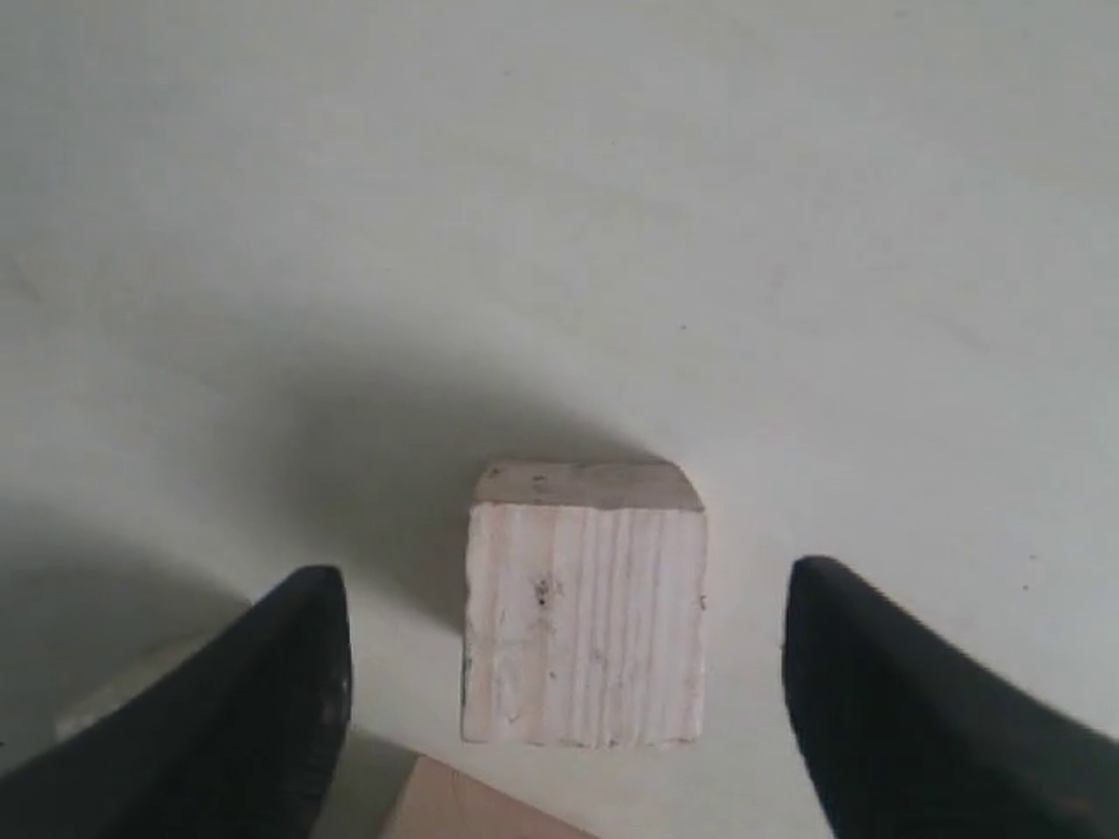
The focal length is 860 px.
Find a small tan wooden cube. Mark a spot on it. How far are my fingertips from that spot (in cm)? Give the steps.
Where the fingertips would meet: at (568, 628), depth ≈ 12.0 cm
Small tan wooden cube: at (584, 554), depth ≈ 16.8 cm
Ahead = object depth - fingertip depth = 16.8 - 12.0 = 4.8 cm
Right of the fingertips ≈ 0.4 cm
Down from the fingertips ≈ -0.1 cm
Distance = sqrt(ahead^2 + right^2 + down^2) = sqrt(4.8^2 + 0.4^2 + (-0.1)^2) = 4.8 cm
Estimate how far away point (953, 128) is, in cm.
20.8
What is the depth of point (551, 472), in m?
0.204
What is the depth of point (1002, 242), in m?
0.210
